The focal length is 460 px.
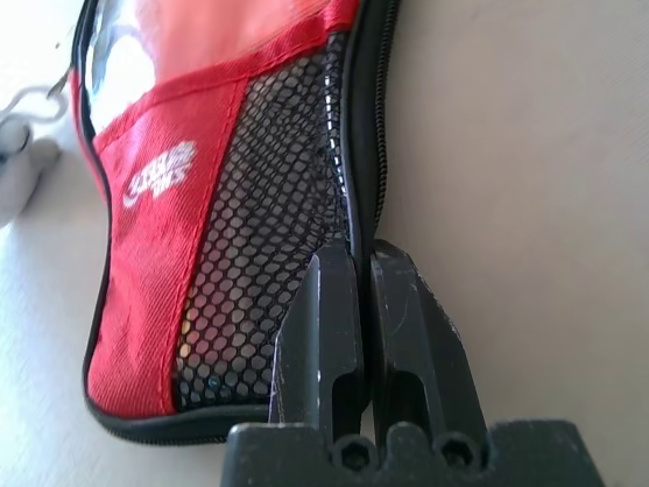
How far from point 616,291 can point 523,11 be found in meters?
0.088

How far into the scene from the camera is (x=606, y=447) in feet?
0.313

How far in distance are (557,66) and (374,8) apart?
60 millimetres

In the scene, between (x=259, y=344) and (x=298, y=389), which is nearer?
(x=298, y=389)

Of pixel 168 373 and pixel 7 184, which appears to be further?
pixel 7 184

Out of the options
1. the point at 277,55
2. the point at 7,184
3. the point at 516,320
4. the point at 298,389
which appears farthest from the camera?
the point at 7,184

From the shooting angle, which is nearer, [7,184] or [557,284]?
[557,284]

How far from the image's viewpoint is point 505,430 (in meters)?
0.063

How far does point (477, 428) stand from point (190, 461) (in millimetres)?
114

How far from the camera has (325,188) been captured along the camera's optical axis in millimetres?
131

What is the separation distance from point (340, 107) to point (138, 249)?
0.085 meters

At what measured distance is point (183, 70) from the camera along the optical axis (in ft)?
0.580

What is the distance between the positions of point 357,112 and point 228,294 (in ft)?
0.211

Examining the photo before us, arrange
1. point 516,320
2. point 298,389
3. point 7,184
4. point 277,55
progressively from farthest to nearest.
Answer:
point 7,184 → point 277,55 → point 516,320 → point 298,389

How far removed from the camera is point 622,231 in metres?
0.106

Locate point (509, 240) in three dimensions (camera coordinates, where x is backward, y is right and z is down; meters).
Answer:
(-0.118, 0.048, -0.001)

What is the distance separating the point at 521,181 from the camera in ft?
0.398

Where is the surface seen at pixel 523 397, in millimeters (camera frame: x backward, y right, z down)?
(-106, 46, 35)

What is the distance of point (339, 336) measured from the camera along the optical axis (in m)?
0.088

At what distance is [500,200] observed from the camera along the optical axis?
12.2cm

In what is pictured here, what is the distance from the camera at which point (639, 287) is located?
0.331ft

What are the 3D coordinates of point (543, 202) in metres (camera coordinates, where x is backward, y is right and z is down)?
(-0.117, 0.056, -0.011)

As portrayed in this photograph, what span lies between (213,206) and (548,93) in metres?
0.103
